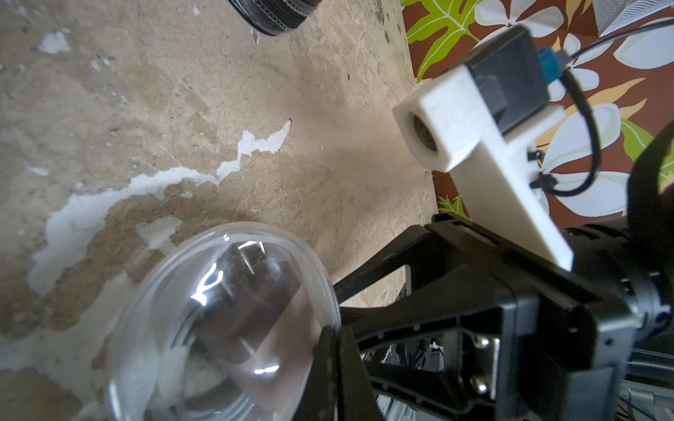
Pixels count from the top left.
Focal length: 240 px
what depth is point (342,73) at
24.3 cm

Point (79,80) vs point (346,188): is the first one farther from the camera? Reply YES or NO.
NO

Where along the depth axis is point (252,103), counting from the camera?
14.5 cm

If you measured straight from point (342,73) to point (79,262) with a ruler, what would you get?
23.9 cm

